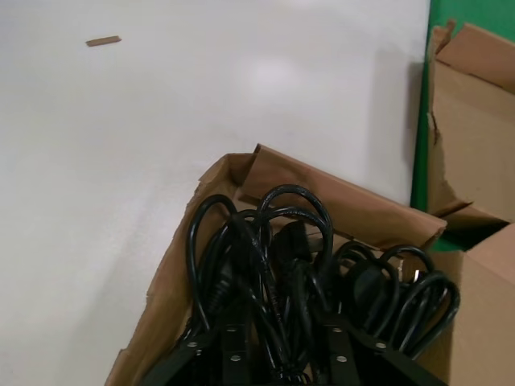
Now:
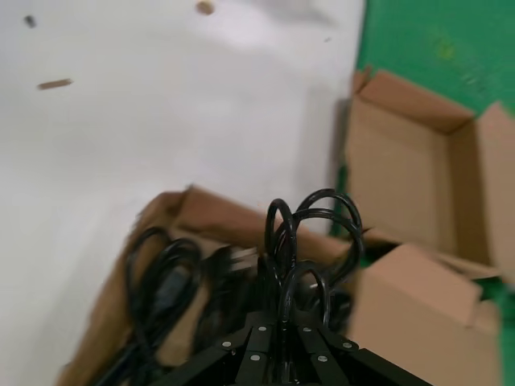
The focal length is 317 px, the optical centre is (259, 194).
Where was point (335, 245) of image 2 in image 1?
[431, 221]
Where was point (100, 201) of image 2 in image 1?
[152, 167]
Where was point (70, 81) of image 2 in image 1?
[119, 38]
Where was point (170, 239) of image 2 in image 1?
[234, 210]
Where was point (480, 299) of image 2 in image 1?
out of view
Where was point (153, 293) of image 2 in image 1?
[216, 272]
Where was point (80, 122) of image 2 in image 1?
[130, 82]
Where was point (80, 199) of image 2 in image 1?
[131, 164]
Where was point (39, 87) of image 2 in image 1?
[86, 44]
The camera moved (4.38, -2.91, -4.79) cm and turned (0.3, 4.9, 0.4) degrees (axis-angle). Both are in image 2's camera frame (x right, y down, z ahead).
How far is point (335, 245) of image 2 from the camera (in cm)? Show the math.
In image 1: (431, 221)
Lens distortion: small
Corrected for the turn = (431, 221) rotated by (-0.3, -4.9, -0.4) degrees = (398, 220)
Disparity in x = 398 - 335 = 63 px
Pixels from centre = 398 - 259 = 139 px
Depth = (focal length · move right - pixels from centre · move ahead) / disparity = (317 · 4.38 - 139 · (-4.79)) / 63 = (1388.46 - (-665.81)) / 63 = 2054.27 / 63 = 32.6 cm
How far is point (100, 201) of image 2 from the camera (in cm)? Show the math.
In image 1: (152, 167)
Lens distortion: small
Corrected for the turn = (152, 167) rotated by (-0.3, -4.9, -0.4) degrees = (121, 169)
Disparity in y = 169 - 201 = -32 px
Pixels from centre = 169 - 194 = -25 px
Depth = (focal length · move down - pixels from centre · move ahead) / disparity = (317 · (-2.91) - (-25) · (-4.79)) / (-32) = (-922.47 - 119.75) / (-32) = -1042.22 / (-32) = 32.6 cm
